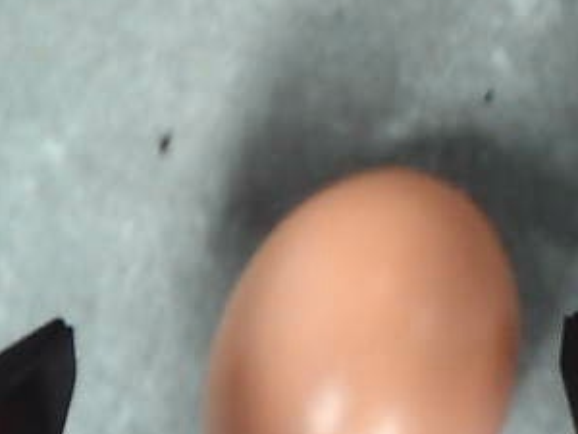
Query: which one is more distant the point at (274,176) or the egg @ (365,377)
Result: the point at (274,176)
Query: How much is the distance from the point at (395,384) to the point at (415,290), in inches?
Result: roughly 0.5 inches
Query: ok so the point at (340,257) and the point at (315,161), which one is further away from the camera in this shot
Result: the point at (315,161)
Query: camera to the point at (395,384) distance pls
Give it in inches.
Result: roughly 4.4 inches
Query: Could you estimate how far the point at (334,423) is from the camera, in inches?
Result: roughly 4.5 inches
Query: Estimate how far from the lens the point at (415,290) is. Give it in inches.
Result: roughly 4.5 inches
